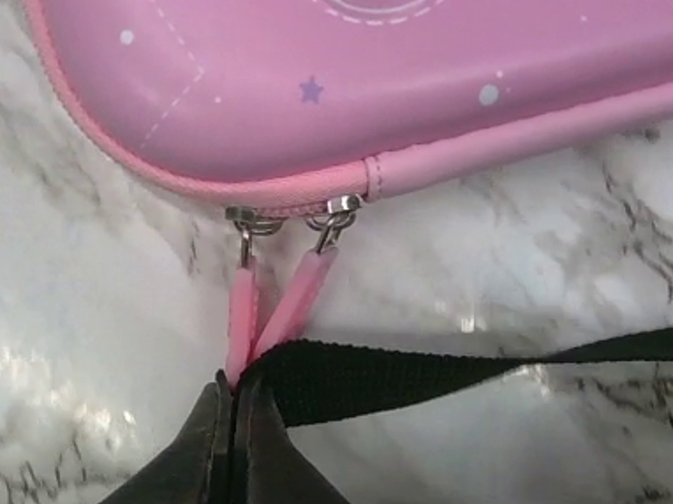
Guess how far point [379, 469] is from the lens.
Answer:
Depth: 15.3 cm.
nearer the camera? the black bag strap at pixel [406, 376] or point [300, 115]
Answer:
Point [300, 115], it seems.
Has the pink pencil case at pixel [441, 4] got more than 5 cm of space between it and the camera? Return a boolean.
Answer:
true
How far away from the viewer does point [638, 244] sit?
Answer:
Somewhere near 15.9 cm.
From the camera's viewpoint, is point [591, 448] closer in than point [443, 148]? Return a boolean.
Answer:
false
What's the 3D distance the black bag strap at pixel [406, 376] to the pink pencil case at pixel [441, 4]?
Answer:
approx 7.6 cm
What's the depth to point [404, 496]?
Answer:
Roughly 15.4 cm.
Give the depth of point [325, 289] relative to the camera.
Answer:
15.2 cm, roughly.
